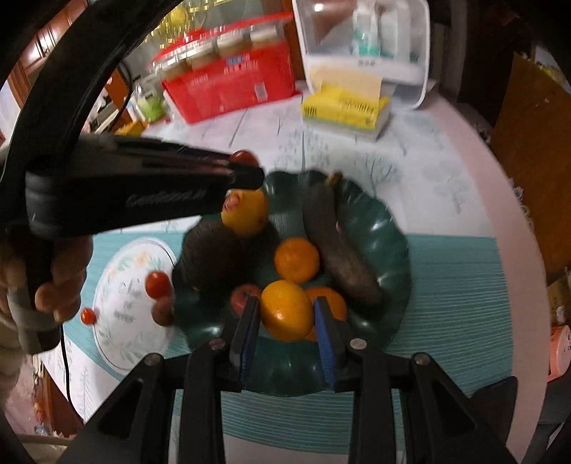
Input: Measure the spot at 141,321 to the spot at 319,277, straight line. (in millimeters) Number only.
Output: 227
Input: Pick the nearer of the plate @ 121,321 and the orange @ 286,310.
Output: orange
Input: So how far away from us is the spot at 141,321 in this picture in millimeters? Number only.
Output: 223
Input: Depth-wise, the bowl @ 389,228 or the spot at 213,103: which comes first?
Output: bowl @ 389,228
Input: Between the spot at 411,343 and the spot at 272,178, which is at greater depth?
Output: spot at 272,178
